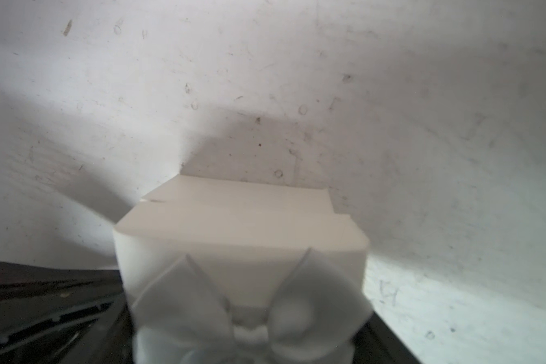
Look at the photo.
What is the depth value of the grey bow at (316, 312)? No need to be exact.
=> 3 in
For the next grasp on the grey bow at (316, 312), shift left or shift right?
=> right
